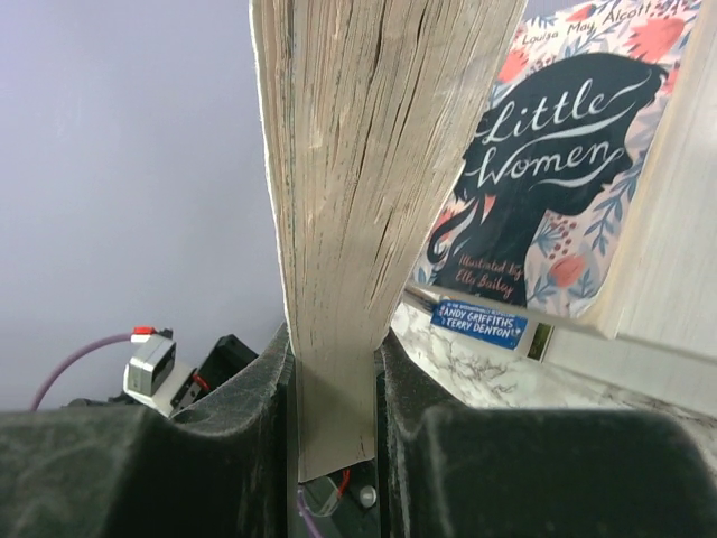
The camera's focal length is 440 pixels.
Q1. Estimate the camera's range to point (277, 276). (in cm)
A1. Approximately 85.8 centimeters

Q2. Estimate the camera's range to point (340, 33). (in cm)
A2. Approximately 7.4 centimeters

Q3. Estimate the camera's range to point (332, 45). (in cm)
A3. Approximately 7.5 centimeters

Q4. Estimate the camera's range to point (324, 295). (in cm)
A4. Approximately 10.4 centimeters

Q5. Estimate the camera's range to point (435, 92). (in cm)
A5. Approximately 8.6 centimeters

